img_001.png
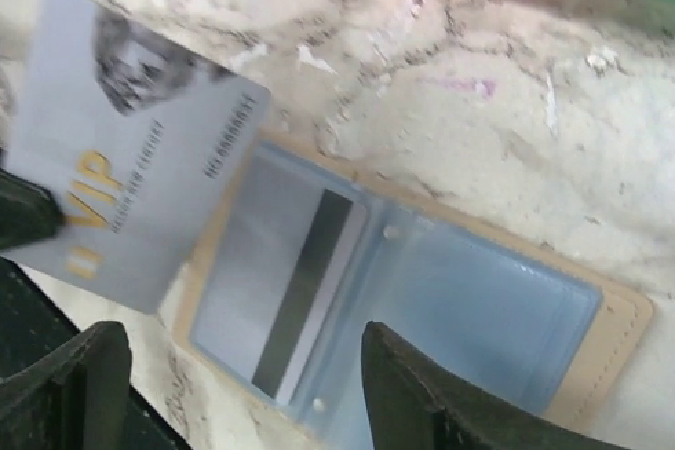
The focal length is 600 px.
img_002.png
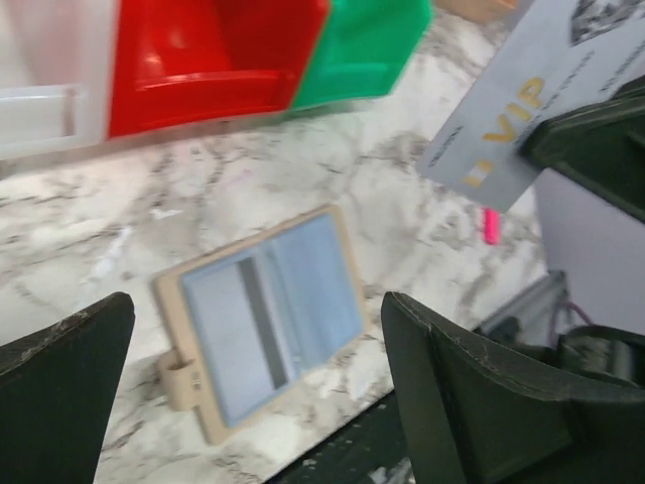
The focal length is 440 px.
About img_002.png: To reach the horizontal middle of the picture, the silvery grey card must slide left.
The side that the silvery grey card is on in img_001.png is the left.
